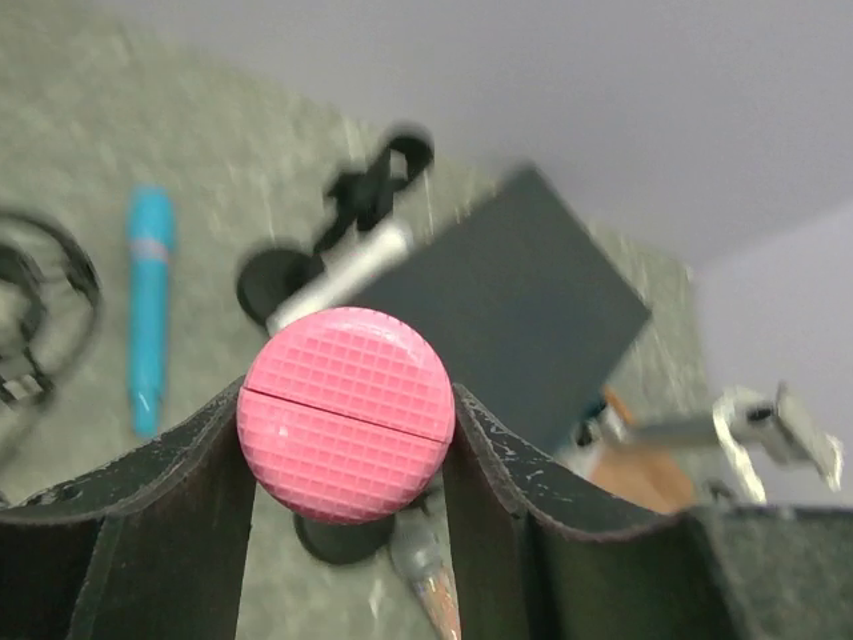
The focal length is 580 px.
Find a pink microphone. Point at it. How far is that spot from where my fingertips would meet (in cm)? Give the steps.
Where the fingertips would meet: at (356, 391), depth ≈ 14.9 cm
Pink microphone: at (344, 406), depth ≈ 10.9 cm
Ahead = object depth - fingertip depth = 10.9 - 14.9 = -4.0 cm
Right of the fingertips ≈ -0.1 cm
Down from the fingertips ≈ -0.2 cm
Straight-line distance = √(ahead² + right² + down²) = √((-4.0)² + (-0.1)² + (-0.2)²) = 4.0 cm
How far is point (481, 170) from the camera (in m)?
0.860
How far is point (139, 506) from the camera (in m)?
0.070
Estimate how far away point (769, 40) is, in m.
0.640
